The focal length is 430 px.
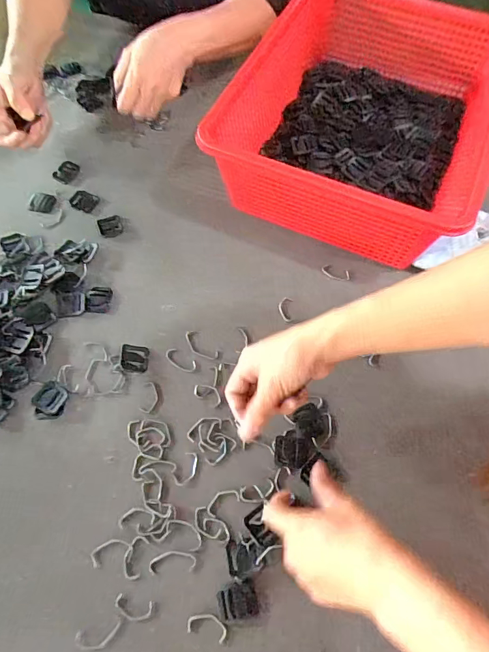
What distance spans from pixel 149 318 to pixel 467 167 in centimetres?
41.8

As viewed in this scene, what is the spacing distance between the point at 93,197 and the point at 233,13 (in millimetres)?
341

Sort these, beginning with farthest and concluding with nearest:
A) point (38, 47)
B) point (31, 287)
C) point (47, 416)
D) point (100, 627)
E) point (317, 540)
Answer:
1. point (38, 47)
2. point (31, 287)
3. point (47, 416)
4. point (100, 627)
5. point (317, 540)

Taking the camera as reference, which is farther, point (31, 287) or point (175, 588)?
point (31, 287)

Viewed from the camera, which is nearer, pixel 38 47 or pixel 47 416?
pixel 47 416

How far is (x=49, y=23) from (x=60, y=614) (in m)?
0.768

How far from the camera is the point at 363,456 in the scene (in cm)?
44.6

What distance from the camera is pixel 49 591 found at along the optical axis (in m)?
0.391

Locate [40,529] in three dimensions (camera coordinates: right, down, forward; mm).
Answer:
(-195, 194, 410)

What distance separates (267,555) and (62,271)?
1.284ft

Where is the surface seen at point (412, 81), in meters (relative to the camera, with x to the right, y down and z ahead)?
(0.255, -0.372, 0.655)

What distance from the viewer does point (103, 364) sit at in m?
0.482

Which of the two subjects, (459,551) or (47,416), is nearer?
(459,551)

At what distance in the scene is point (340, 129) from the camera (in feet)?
2.000

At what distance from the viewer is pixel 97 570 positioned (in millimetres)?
398

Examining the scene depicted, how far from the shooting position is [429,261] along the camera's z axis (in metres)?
0.527

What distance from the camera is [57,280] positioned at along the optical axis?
522 millimetres

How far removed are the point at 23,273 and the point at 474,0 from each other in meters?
2.466

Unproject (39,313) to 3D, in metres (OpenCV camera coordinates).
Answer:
(-0.241, -0.015, 0.505)

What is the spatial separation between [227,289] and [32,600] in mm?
368

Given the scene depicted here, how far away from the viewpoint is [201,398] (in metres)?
0.466

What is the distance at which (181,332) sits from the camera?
504mm

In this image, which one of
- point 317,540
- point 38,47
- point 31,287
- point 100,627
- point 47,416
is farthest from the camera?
point 38,47
